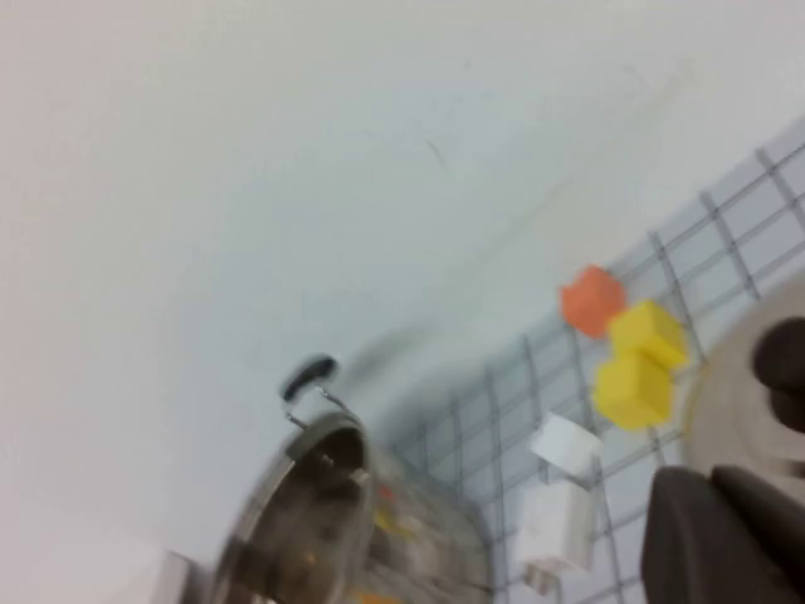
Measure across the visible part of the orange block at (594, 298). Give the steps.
Actual size: about 4.9 cm
Edge pixels: (571, 325), (612, 278)
Size in pixels = sqrt((612 - 571)^2 + (325 - 278)^2) = 62 px
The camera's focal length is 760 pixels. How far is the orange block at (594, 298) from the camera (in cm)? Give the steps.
Depth = focal length * actual size / size in pixels = 760 * 4.9 / 62 = 60.1 cm
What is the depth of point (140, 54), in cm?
54.6
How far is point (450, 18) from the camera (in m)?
0.52
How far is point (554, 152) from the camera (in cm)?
59.0
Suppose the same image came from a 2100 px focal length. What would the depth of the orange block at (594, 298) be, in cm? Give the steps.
Depth = focal length * actual size / size in pixels = 2100 * 4.9 / 62 = 166.0 cm
